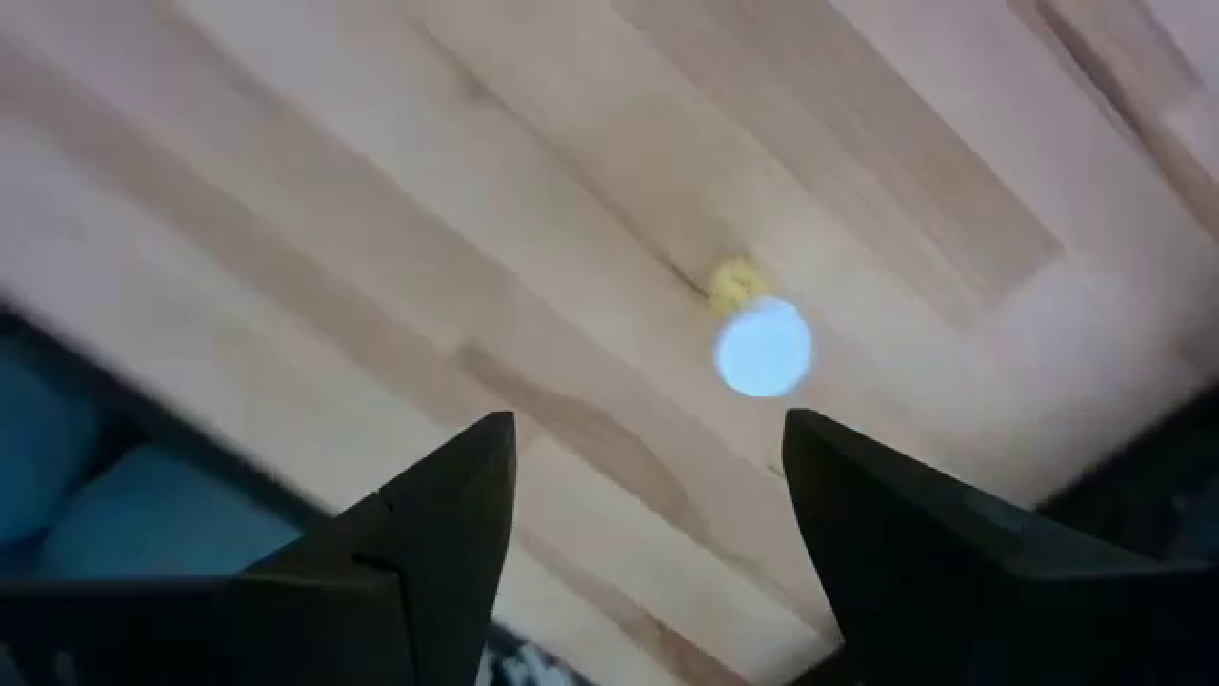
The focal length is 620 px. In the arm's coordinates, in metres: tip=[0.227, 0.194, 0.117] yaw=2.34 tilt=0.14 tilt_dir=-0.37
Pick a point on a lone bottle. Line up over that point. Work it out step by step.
Lone bottle: at (764, 351)
Spot straight below the gripper: (681, 255)
Gap right in the image ≈ 0.024 m
Gap up in the image ≈ -0.008 m
Image right, in the arm's axes = (cos(yaw), sin(yaw)) = (cos(2.34), sin(2.34)) = (-0.696, 0.718)
Image up, in the arm's axes = (-sin(yaw), cos(yaw)) = (-0.718, -0.696)
Move = gap right × image right + gap up × image up = 0.024 × (-0.696, 0.718) + (-0.008) × (-0.718, -0.696) = (-0.011, 0.023) m
New position = tip + move = (0.227, 0.194) + (-0.011, 0.023) = (0.216, 0.217) m
Distance to move = √((-0.011)² + 0.023²) = 0.025 m
Lined up before moving (within 0.02 m)? 0.025 ≥ 0.02, so no
